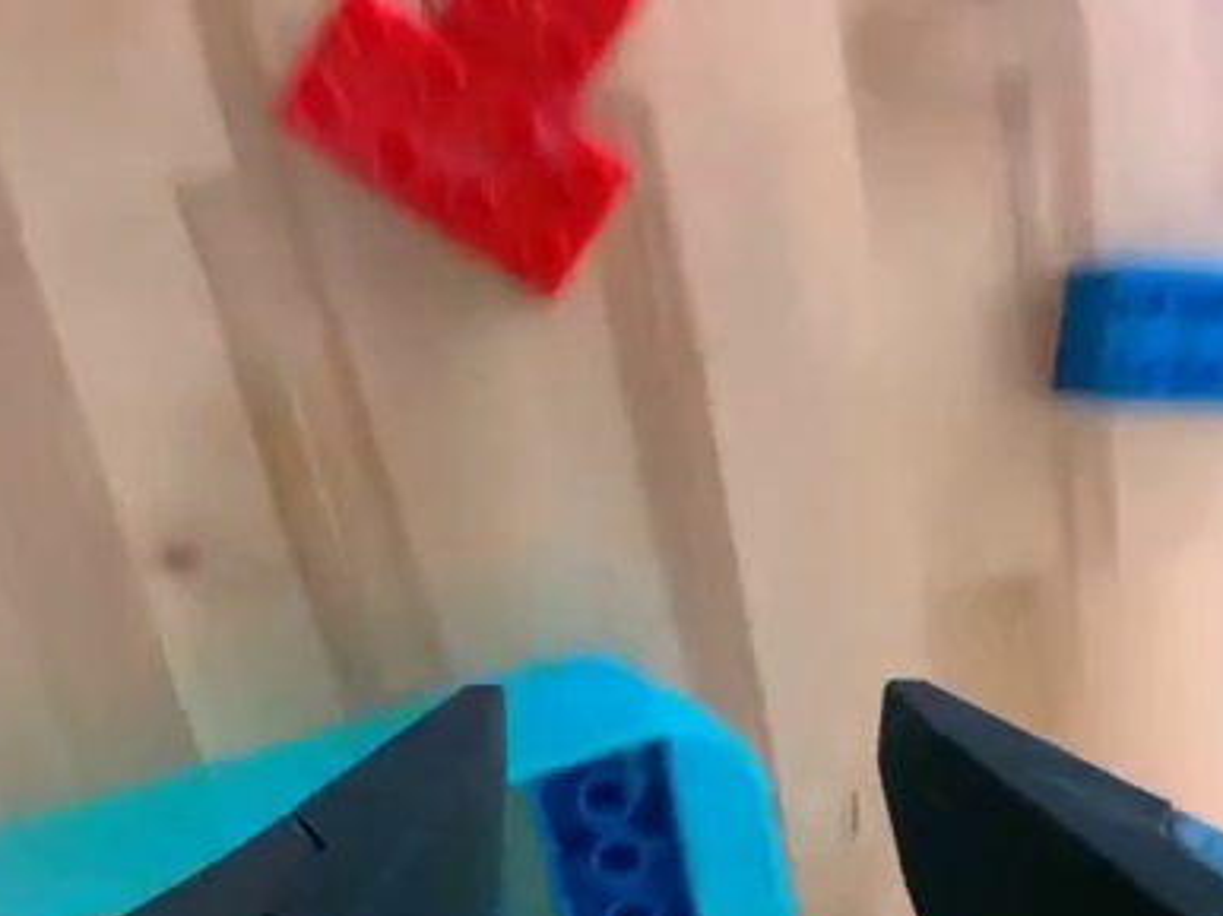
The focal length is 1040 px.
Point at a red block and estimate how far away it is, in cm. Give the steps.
Position in the image: (426, 122)
Edge pixels: (412, 206), (497, 69)
Size in pixels = sqrt((497 - 412)^2 + (206 - 69)^2) = 161 px
Physical size ≈ 3.0 cm
Distance from the camera = focal length * physical size / size in pixels = 1040 * 3.0 / 161 = 19.4 cm
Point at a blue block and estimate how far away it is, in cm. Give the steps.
Position in the image: (1186, 334)
Edge pixels: (1202, 404), (1207, 268)
Size in pixels = sqrt((1207 - 1202)^2 + (404 - 268)^2) = 136 px
Physical size ≈ 3.1 cm
Distance from the camera = focal length * physical size / size in pixels = 1040 * 3.1 / 136 = 23.7 cm
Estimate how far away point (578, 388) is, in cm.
23.0
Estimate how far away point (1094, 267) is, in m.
0.239
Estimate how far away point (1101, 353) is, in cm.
23.4
